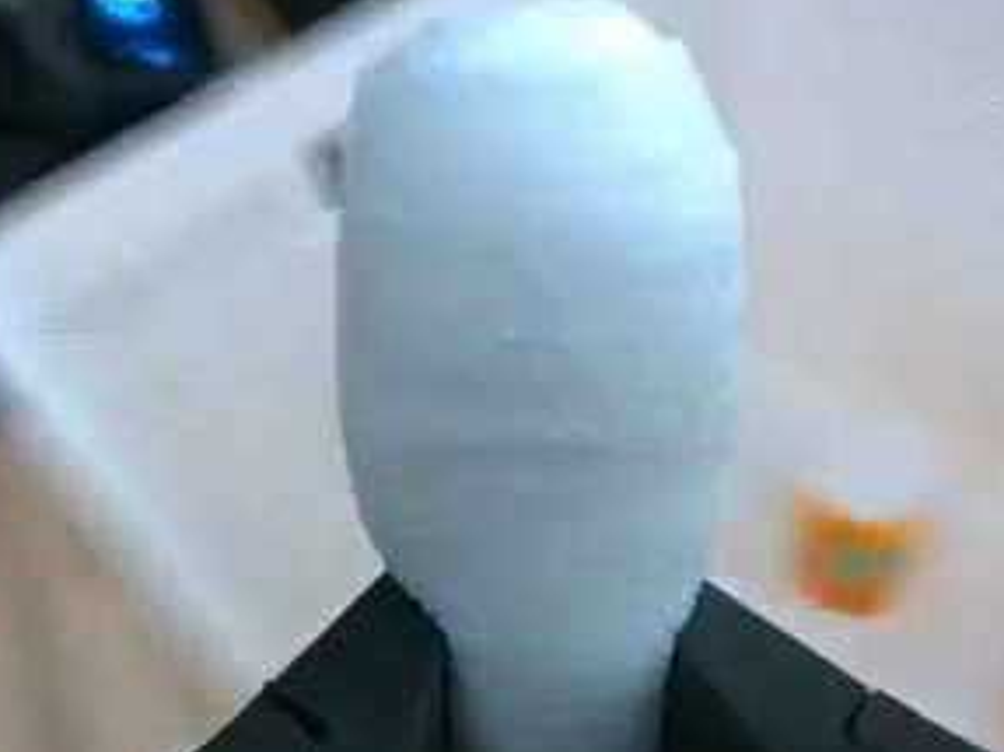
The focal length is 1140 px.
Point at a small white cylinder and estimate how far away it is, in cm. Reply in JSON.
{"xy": [536, 389], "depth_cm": 8.0}
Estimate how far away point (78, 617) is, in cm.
46.1
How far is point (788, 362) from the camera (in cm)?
47.7
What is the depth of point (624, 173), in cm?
7.7
